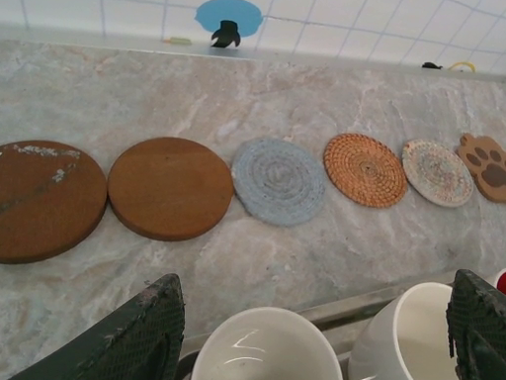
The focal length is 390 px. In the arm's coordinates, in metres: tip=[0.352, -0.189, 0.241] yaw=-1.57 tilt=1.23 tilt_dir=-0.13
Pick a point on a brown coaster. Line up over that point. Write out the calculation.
Brown coaster: at (51, 184)
Spot straight below the gripper: below the image
Gap right in the image ≈ -0.148 m
Gap up in the image ≈ 0.154 m
Image right, in the arm's axes = (cos(yaw), sin(yaw)) = (cos(-1.57), sin(-1.57)) = (0.001, -1.000)
Image up, in the arm's axes = (-sin(yaw), cos(yaw)) = (1.000, 0.001)
Move = gap right × image right + gap up × image up = -0.148 × (0.001, -1.000) + 0.154 × (1.000, 0.001) = (0.154, 0.148) m
Goal = tip + move = (0.352, -0.189) + (0.154, 0.148) = (0.506, -0.041) m
Distance to move = √(0.154² + 0.148²) = 0.214 m
Lined up before the move (within 0.02 m)? 0.214 ≥ 0.02, so no
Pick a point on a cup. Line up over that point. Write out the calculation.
Cup: at (267, 350)
Spot straight below the gripper: below the image
Gap right in the image ≈ 0.038 m
Gap up in the image ≈ 0.040 m
Image right, in the arm's axes = (cos(yaw), sin(yaw)) = (cos(-1.57), sin(-1.57)) = (0.001, -1.000)
Image up, in the arm's axes = (-sin(yaw), cos(yaw)) = (1.000, 0.001)
Move = gap right × image right + gap up × image up = 0.038 × (0.001, -1.000) + 0.040 × (1.000, 0.001) = (0.040, -0.038) m
Goal = tip + move = (0.352, -0.189) + (0.040, -0.038) = (0.392, -0.227) m
Distance to move = √(0.040² + (-0.038)²) = 0.055 m
Lined up before the move (within 0.02 m)? 0.055 ≥ 0.02, so no
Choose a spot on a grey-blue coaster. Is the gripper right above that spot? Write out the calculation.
Grey-blue coaster: at (278, 176)
Spot straight below the gripper: below the image
Gap right in the image ≈ 0.043 m
Gap up in the image ≈ 0.220 m
Image right, in the arm's axes = (cos(yaw), sin(yaw)) = (cos(-1.57), sin(-1.57)) = (0.001, -1.000)
Image up, in the arm's axes = (-sin(yaw), cos(yaw)) = (1.000, 0.001)
Move = gap right × image right + gap up × image up = 0.043 × (0.001, -1.000) + 0.220 × (1.000, 0.001) = (0.220, -0.043) m
Goal = tip + move = (0.352, -0.189) + (0.220, -0.043) = (0.572, -0.232) m
Distance to move = √(0.220² + (-0.043)²) = 0.224 m
Lined up (within 0.02 m)? 0.224 ≥ 0.02, so no
